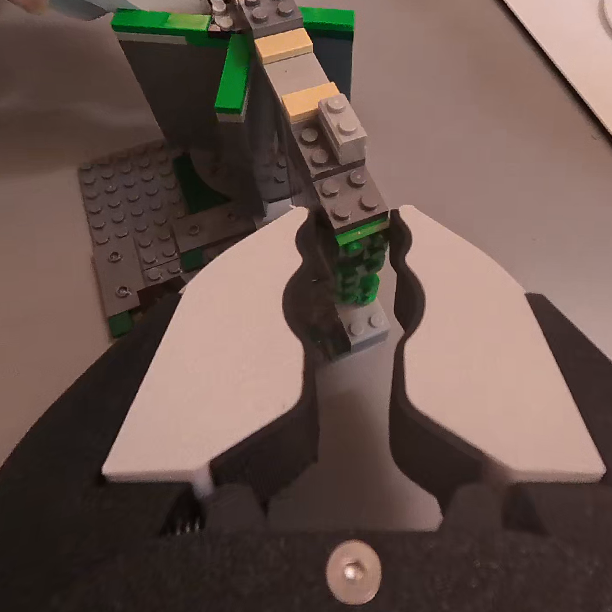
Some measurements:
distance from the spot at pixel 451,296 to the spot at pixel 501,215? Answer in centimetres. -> Straight line: 13.2 cm.
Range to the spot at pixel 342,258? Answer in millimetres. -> About 134 mm from the camera.
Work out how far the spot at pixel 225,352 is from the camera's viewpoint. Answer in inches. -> It's 3.3 in away.
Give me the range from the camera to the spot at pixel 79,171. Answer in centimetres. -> 21.9 cm from the camera.
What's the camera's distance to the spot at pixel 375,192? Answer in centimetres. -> About 12.2 cm from the camera.
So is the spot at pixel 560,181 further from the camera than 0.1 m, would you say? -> Yes
